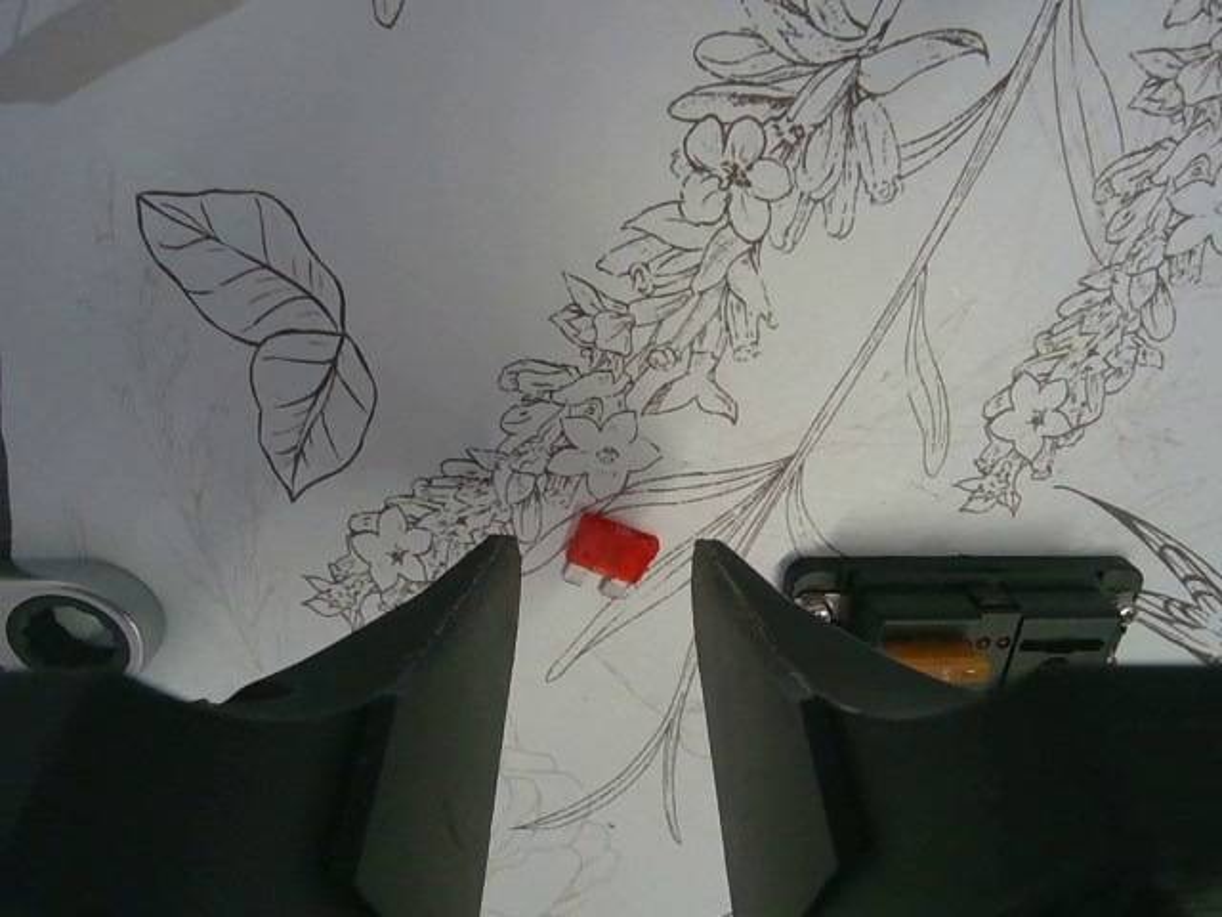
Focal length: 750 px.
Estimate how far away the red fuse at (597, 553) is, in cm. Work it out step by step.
Actual span ≈ 1.9 cm
Edges: (569, 543), (644, 571)
Span in pixels = √((644 - 569)² + (571 - 543)²) = 80 px
Distance = focal length × actual span / span in pixels = 750 × 1.9 / 80 = 17.8 cm
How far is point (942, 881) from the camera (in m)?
0.04
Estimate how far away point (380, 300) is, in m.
0.15
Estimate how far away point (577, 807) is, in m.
0.21
